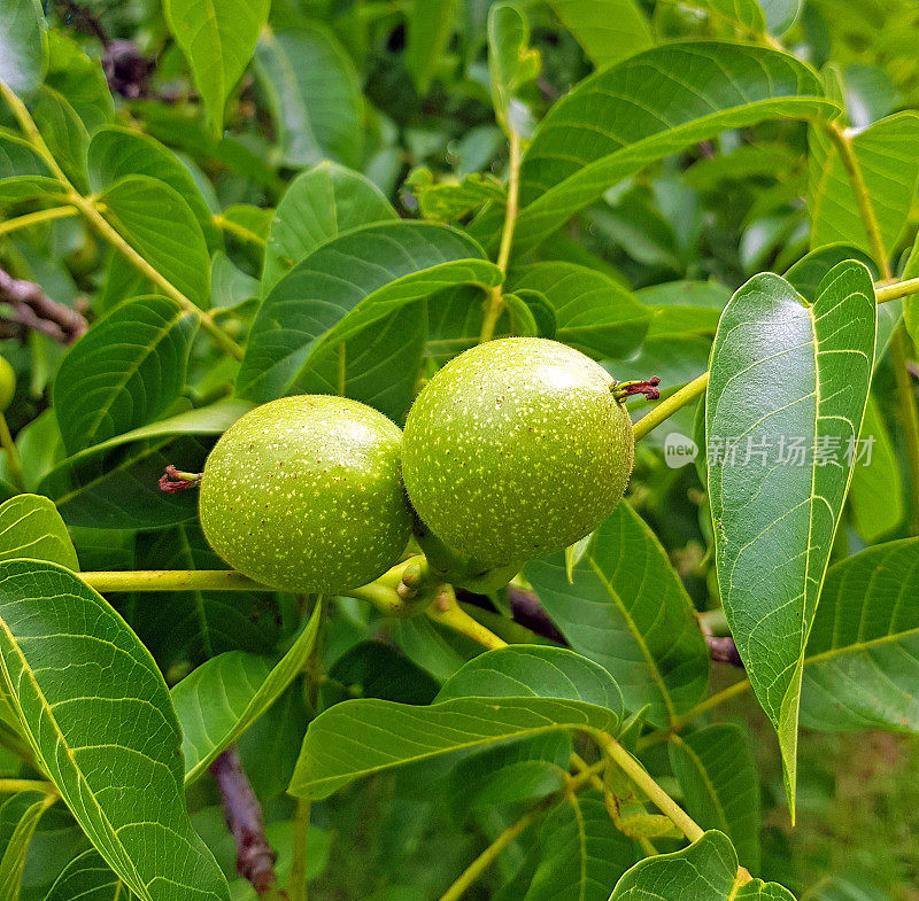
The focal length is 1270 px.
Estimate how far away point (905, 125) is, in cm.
29.6
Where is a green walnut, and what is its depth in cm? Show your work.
Location: (517, 450)
Edge pixels: (418, 514), (614, 383)
Apparent size = sqrt((614 - 418)^2 + (514 - 383)^2) = 236 px
Real size ≈ 4.3 cm
Depth = focal length * real size / apparent size = 1270 * 4.3 / 236 = 23.1 cm
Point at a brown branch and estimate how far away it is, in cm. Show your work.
Location: (245, 822)
Edge pixels: (224, 751), (267, 893)
Apparent size = sqrt((267 - 224)^2 + (893 - 751)^2) = 148 px
Real size ≈ 3.7 cm
Depth = focal length * real size / apparent size = 1270 * 3.7 / 148 = 31.8 cm
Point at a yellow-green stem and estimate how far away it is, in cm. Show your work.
Location: (234, 584)
Edge pixels: (79, 574), (414, 608)
Apparent size = sqrt((414 - 79)^2 + (608 - 574)^2) = 337 px
Real size ≈ 6.8 cm
Depth = focal length * real size / apparent size = 1270 * 6.8 / 337 = 25.6 cm
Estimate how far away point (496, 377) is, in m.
0.236
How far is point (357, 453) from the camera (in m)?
0.251
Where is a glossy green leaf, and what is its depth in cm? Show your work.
Location: (779, 490)
Edge pixels: (793, 288), (793, 812)
Apparent size = 812 - 288 = 524 px
Real size ≈ 9.0 cm
Depth = focal length * real size / apparent size = 1270 * 9.0 / 524 = 21.8 cm
